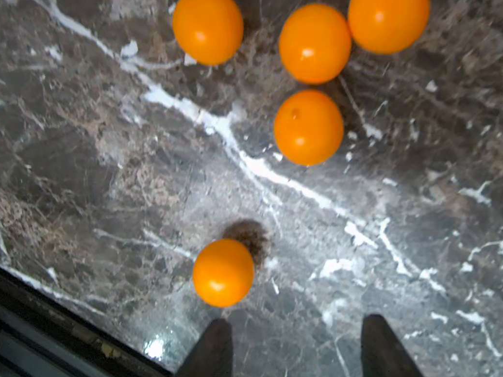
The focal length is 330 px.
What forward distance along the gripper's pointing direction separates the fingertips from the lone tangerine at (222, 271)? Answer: 61 mm
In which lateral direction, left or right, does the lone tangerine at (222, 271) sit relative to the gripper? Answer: left
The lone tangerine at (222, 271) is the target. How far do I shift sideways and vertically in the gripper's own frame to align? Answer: 39 mm left; 40 mm down
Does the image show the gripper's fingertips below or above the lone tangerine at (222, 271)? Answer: below
